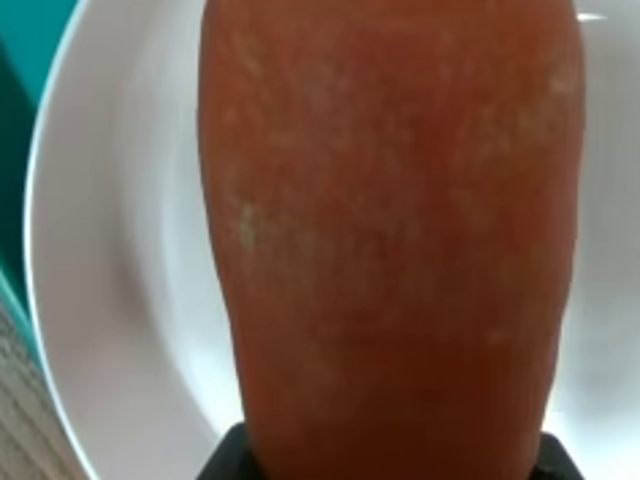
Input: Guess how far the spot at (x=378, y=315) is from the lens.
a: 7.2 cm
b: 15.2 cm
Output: a: 7.2 cm
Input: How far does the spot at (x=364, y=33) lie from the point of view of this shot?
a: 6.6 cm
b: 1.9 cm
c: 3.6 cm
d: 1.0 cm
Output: a: 6.6 cm
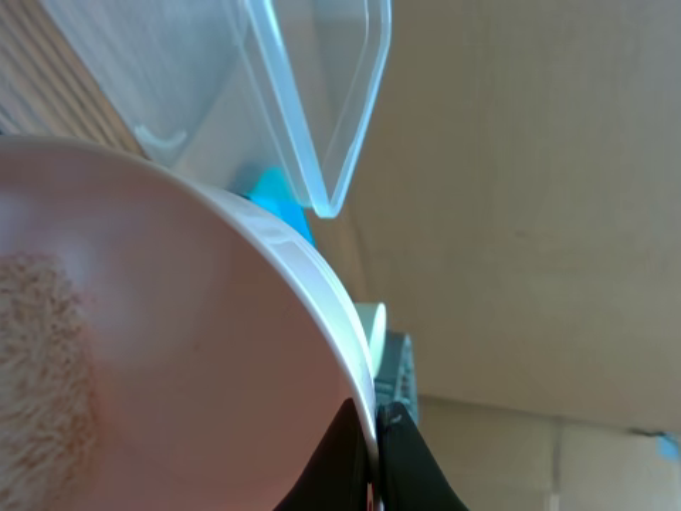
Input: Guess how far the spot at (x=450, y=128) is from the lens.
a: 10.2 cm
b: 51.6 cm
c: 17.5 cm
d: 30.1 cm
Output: b: 51.6 cm
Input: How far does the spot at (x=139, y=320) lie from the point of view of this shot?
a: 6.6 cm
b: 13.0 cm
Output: b: 13.0 cm
